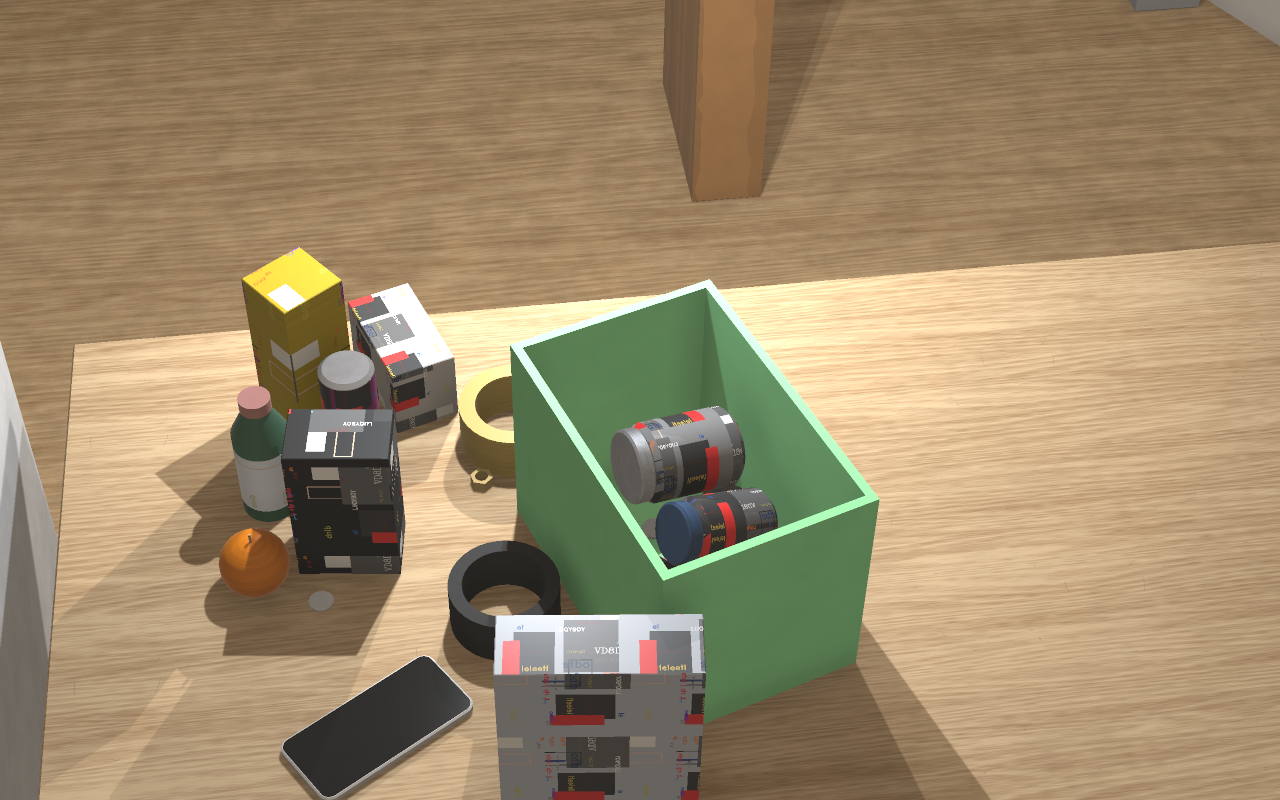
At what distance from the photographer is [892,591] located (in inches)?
74.49

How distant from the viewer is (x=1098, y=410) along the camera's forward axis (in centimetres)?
206.2

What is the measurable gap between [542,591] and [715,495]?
0.195 m

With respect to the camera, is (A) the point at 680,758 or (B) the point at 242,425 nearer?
(A) the point at 680,758

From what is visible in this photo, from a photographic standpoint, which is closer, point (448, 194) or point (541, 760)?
point (541, 760)

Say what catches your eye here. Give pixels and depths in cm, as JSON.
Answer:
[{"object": "nut", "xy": [479, 475], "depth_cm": 198.1}]

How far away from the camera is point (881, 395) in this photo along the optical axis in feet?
6.801

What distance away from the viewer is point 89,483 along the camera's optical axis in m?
1.973

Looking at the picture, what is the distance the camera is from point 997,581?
190.2 cm

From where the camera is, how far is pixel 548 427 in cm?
177.2

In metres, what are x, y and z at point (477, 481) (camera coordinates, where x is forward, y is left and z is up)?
(1.968, 0.157, -0.079)

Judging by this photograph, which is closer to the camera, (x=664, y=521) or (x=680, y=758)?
(x=680, y=758)

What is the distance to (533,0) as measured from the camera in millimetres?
4014

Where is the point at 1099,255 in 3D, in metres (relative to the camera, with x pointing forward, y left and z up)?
(3.500, -0.791, 0.249)

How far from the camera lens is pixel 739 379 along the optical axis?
6.078 ft

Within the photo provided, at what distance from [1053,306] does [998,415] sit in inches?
7.15

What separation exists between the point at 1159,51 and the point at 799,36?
694 millimetres

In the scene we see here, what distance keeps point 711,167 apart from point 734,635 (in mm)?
1917
